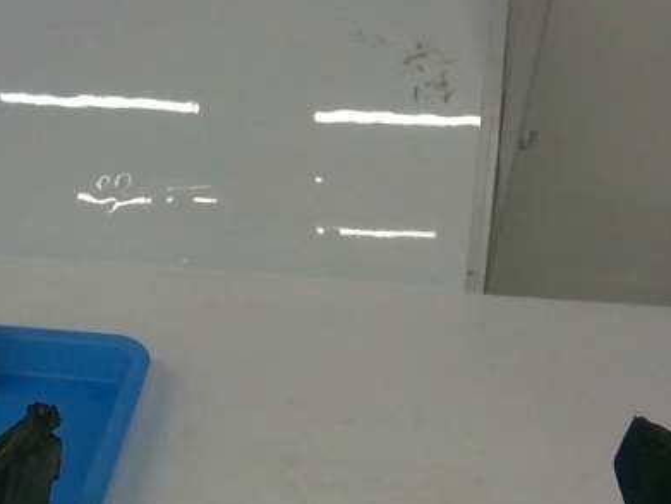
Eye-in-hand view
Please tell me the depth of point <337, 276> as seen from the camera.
Maybe 71.0 cm.
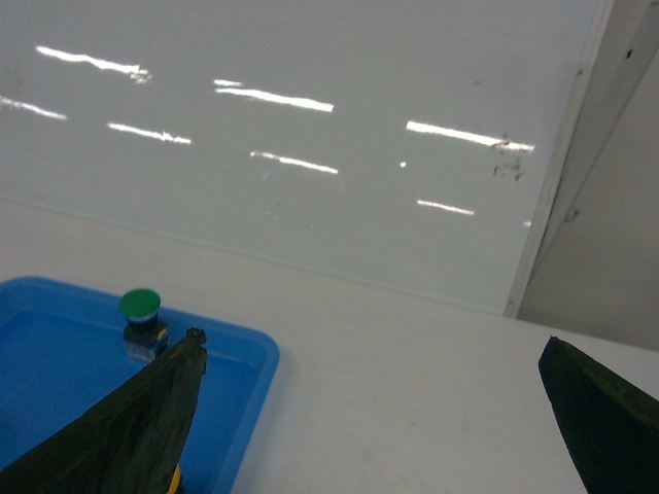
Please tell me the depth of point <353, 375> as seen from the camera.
Maybe 46.6 cm.
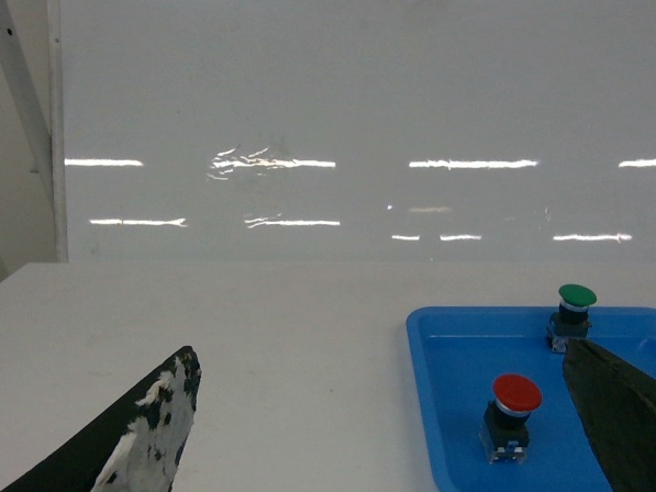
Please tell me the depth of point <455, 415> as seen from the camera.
Maybe 42.3 cm.
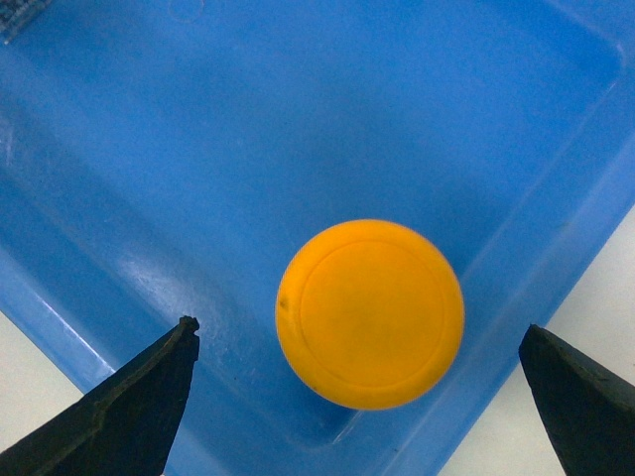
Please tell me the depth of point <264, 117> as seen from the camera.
Maybe 17.2 cm.
